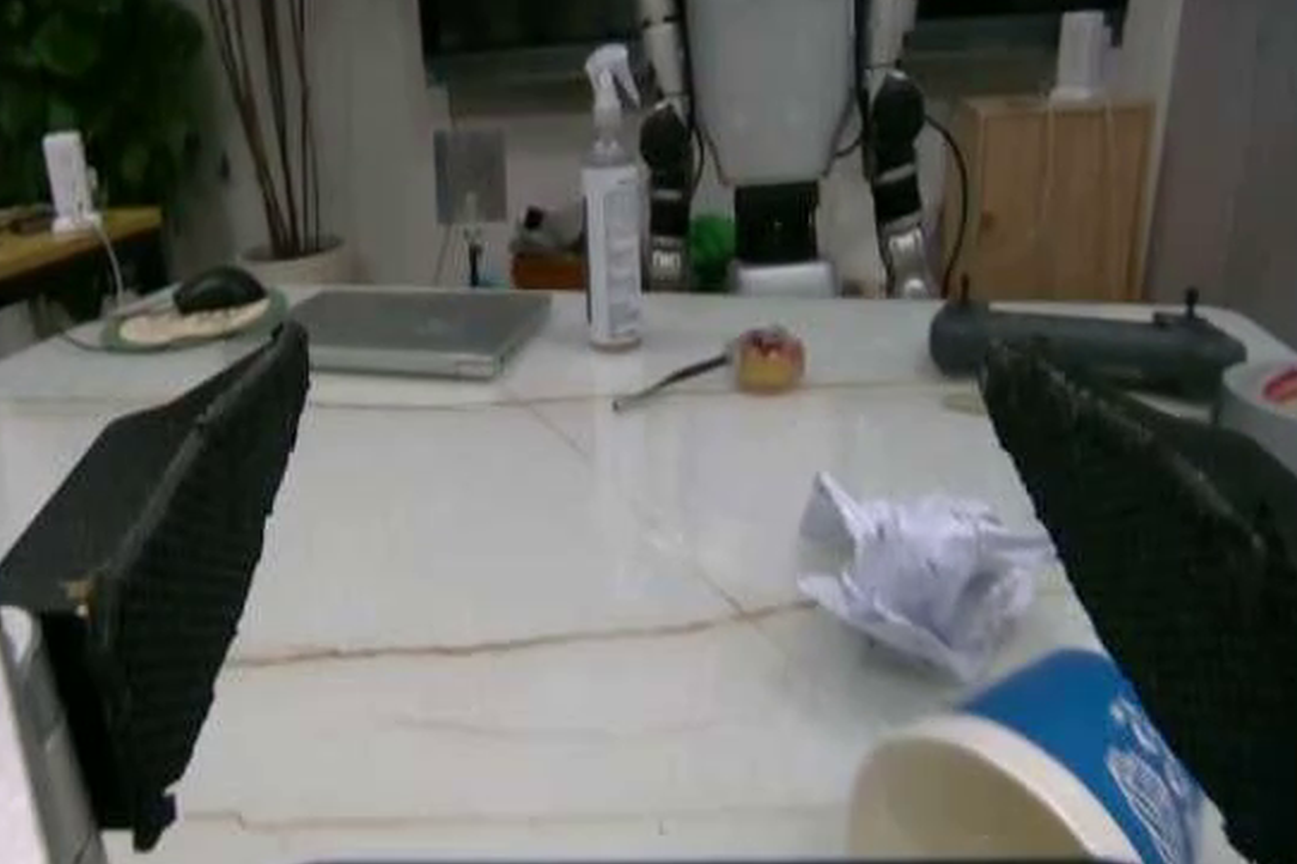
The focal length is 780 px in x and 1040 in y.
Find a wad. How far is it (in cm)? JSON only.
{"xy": [915, 575], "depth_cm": 34.9}
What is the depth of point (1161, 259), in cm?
179.7
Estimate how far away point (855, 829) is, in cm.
25.9
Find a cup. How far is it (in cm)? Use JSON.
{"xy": [1032, 795], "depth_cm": 21.9}
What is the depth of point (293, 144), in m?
2.823
